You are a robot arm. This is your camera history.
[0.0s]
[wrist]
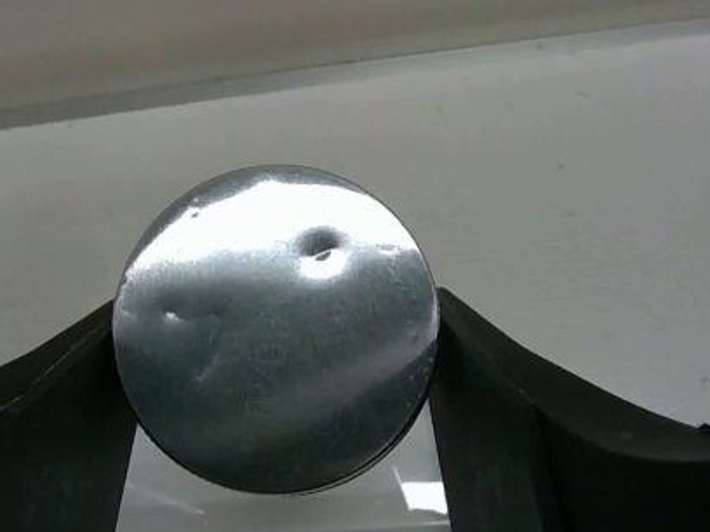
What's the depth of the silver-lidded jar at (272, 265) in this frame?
11.4 cm
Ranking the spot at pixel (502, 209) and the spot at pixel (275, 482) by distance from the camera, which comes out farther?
the spot at pixel (502, 209)
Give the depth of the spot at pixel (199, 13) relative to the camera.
43.0 cm
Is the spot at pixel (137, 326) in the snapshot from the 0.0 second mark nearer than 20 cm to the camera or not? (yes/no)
yes
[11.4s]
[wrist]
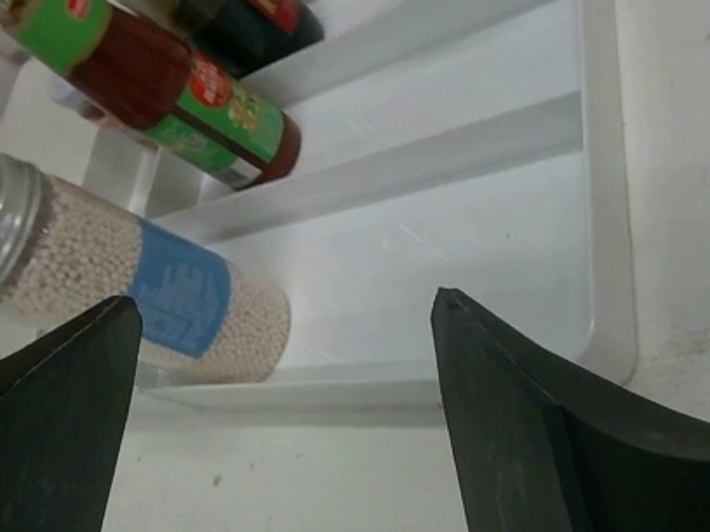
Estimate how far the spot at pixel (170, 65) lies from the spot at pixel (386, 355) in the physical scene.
16.9 cm
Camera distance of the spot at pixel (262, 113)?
36.2 cm
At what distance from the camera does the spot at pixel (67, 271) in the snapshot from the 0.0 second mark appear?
40.6 cm
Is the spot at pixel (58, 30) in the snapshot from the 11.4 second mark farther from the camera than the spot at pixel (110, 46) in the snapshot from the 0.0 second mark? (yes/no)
no
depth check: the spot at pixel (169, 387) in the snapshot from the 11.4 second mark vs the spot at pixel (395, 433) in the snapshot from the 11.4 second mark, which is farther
the spot at pixel (169, 387) in the snapshot from the 11.4 second mark
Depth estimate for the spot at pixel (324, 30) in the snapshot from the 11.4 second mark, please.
41.3 cm
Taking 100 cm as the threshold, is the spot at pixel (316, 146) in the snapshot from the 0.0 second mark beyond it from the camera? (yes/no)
no
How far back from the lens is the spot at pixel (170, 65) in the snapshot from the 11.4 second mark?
31.7 cm
